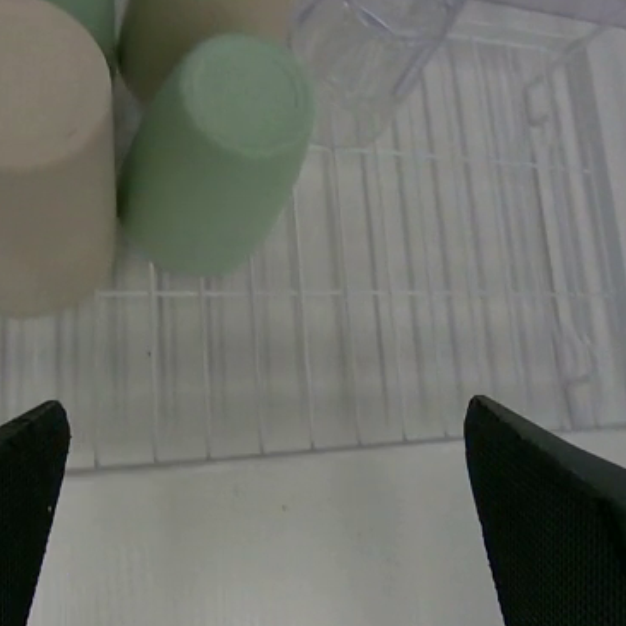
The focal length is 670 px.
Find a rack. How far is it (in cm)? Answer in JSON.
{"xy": [515, 250], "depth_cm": 45.9}
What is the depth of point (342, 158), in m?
0.43
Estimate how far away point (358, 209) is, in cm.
42.7
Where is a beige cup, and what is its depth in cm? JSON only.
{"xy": [2, 74], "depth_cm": 19.8}
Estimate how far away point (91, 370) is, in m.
0.35
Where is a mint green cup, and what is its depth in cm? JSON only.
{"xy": [214, 159], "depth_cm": 24.9}
